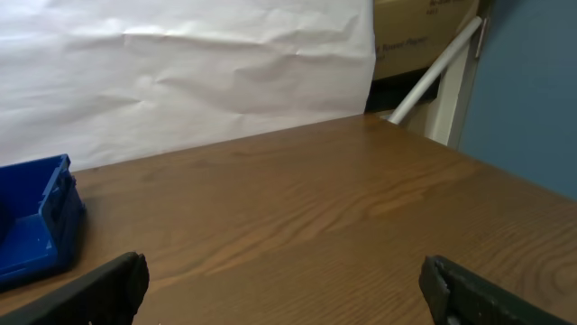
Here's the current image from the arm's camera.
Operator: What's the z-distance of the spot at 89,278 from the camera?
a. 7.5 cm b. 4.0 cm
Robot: a.
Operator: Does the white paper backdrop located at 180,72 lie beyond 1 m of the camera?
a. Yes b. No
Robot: b.
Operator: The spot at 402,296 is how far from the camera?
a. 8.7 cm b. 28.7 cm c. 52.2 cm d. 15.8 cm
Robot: b.
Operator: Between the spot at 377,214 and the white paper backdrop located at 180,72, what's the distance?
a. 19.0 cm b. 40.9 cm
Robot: b.
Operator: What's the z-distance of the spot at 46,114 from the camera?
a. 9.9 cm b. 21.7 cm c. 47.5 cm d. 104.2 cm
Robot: c.
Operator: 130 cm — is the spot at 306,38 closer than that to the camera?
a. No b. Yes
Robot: b.
